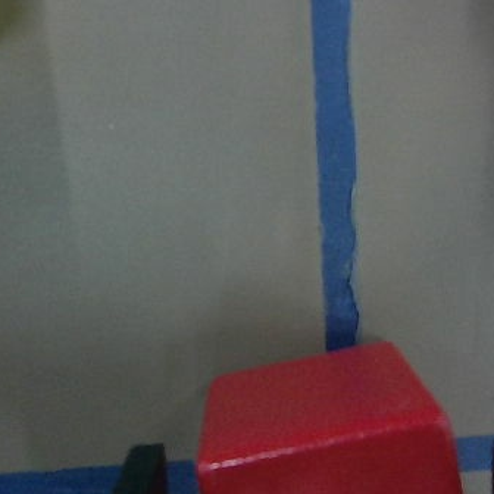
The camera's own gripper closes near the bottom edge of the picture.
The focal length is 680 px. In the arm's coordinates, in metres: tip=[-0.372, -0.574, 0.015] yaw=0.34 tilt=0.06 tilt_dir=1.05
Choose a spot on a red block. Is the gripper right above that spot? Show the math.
Red block: at (330, 465)
Where the gripper would land: (326, 470)
Error right in the image ≈ -0.002 m
Error up in the image ≈ 0.015 m
Image right, in the arm's axes = (cos(yaw), sin(yaw)) = (cos(0.34), sin(0.34)) = (0.943, 0.333)
Image up, in the arm's axes = (-sin(yaw), cos(yaw)) = (-0.333, 0.943)
Move = error right × image right + error up × image up = -0.002 × (0.943, 0.333) + 0.015 × (-0.333, 0.943) = (-0.007, 0.013) m
Goal = tip + move = (-0.372, -0.574) + (-0.007, 0.013) = (-0.379, -0.561) m
Length of the move = √((-0.007)² + 0.013²) = 0.015 m
Lined up (within 0.02 m)? 0.015 < 0.02, so yes
